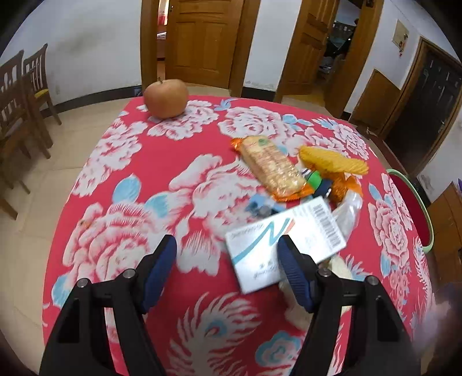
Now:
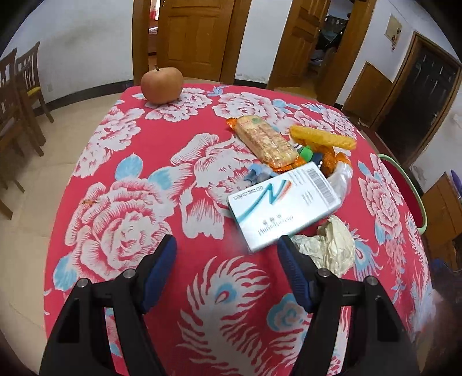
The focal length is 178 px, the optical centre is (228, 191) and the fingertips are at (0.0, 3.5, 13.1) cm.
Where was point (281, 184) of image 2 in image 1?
[284, 224]
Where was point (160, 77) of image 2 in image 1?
[163, 91]
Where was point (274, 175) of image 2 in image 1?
[277, 210]
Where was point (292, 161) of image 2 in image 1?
[299, 189]
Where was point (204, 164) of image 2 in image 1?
[203, 190]
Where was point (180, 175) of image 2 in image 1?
[177, 203]
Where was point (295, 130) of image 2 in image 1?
[305, 152]
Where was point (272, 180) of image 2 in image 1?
[274, 218]
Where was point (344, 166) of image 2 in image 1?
[353, 196]
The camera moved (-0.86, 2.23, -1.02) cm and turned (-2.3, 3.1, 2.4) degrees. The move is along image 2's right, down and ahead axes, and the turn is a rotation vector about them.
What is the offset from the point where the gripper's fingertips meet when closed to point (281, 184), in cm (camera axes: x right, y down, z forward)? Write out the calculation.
In image 1: (284, 224)
Lens distortion: small
Without the rotation = (284, 224) rotated by (2.3, -3.1, -2.4) degrees = (274, 214)
Parallax in y = 214 - 184 = 30 px
Pixels from centre = 214 - 191 = 23 px
Depth = (focal length * move down - pixels from centre * move ahead) / parallax = (178 * 2.23 - 23 * (-1.02)) / 30 = (396.94 - (-23.46)) / 30 = 420.4 / 30 = 14.0 cm
Right of the camera = (x - centre x) * depth / focal length = (281 - 228) * 14.0 / 178 = 4.2 cm
Down from the camera = (y - centre y) * depth / focal length = (184 - 191) * 14.0 / 178 = -0.6 cm
From the fingertips = (right, down, depth) - fingertips = (4.2, -0.6, 14.0) - (0.0, 3.5, 13.1) = (4.2, -4.1, 0.9) cm
Between the fingers? no
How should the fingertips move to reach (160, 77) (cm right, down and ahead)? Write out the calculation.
In image 1: (163, 91)
Lens distortion: too large to triangulate
Depth ~ 21.0 cm
Right of the camera ~ -10.1 cm
Down from the camera ~ -16.8 cm
From the fingertips = (right, down, depth) - fingertips = (-10.1, -16.8, 21.0) - (0.0, 3.5, 13.1) = (-10.1, -20.3, 7.9) cm
Between the fingers? no
